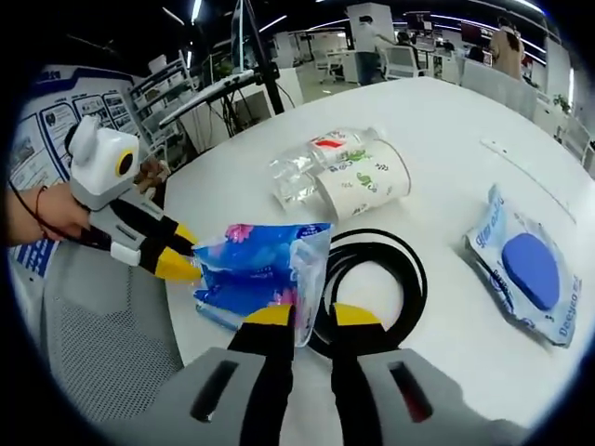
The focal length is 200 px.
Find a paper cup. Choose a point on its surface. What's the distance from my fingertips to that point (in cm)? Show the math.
Where the fingertips would meet: pixel (324, 296), depth ≈ 12.8 cm
Paper cup: pixel (373, 177), depth ≈ 16.9 cm
Forward = object depth - fingertip depth = 16.9 - 12.8 = 4.1 cm
Right of the fingertips ≈ 4.8 cm
Down from the fingertips ≈ -9.1 cm
Straight-line distance = sqrt(forward^2 + right^2 + down^2) = sqrt(4.1^2 + 4.8^2 + (-9.1)^2) = 11.1 cm
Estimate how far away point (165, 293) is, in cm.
19.6
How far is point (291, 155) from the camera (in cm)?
22.4
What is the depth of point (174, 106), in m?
2.970
